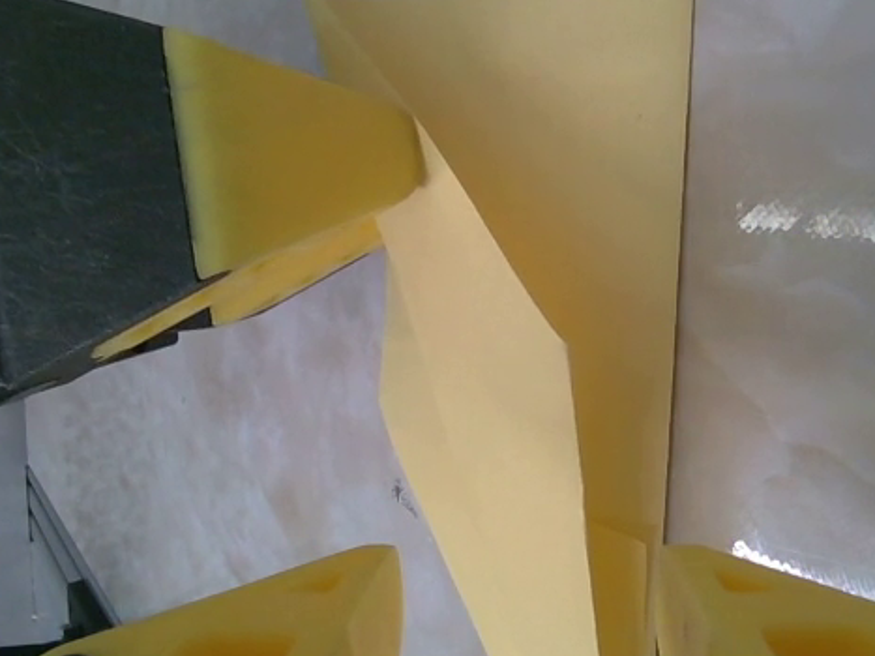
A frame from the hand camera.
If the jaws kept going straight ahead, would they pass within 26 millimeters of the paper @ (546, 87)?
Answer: no
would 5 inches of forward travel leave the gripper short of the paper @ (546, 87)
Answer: no
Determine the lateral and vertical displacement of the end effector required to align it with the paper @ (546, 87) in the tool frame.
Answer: right 3 millimeters, up 47 millimeters
